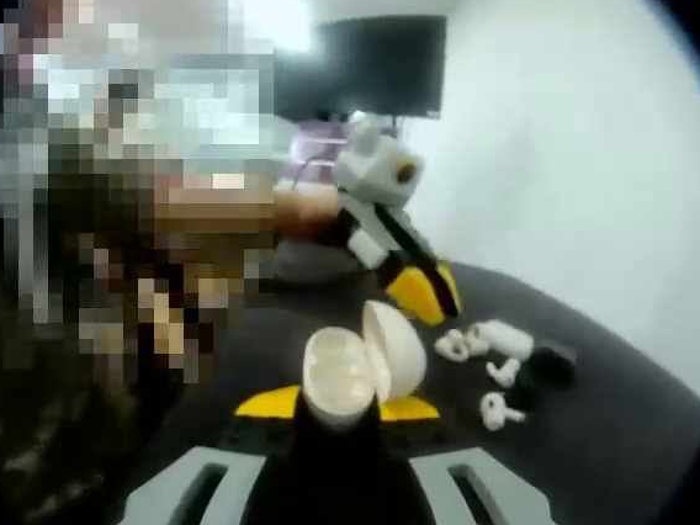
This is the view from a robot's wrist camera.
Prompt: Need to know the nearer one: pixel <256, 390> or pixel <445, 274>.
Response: pixel <256, 390>

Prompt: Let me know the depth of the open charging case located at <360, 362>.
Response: 3.9 inches

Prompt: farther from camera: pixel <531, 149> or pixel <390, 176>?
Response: pixel <531, 149>

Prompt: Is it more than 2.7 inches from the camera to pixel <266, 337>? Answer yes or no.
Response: yes

